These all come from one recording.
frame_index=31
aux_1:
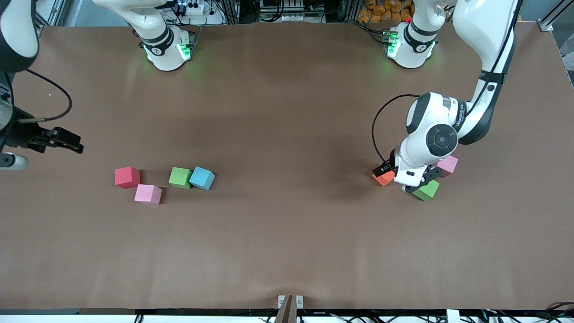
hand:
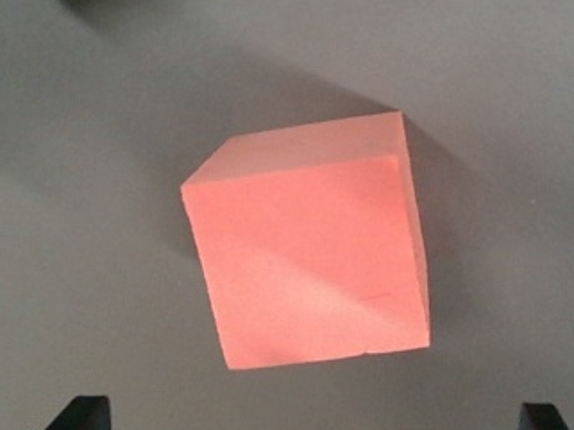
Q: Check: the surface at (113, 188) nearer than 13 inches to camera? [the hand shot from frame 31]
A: Yes
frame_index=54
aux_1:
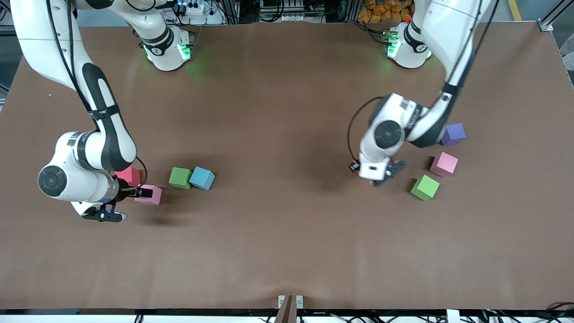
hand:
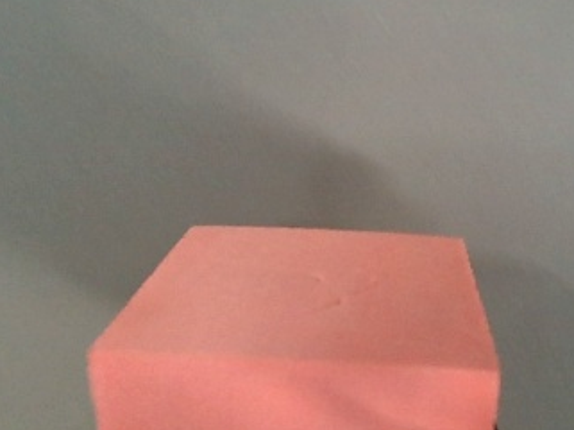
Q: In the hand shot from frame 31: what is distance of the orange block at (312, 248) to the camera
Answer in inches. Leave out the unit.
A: 7.7
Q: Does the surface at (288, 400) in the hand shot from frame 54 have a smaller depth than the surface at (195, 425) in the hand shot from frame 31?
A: Yes
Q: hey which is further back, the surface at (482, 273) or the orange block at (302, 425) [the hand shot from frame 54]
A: surface at (482, 273)
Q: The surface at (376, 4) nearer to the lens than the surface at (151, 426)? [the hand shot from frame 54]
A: No
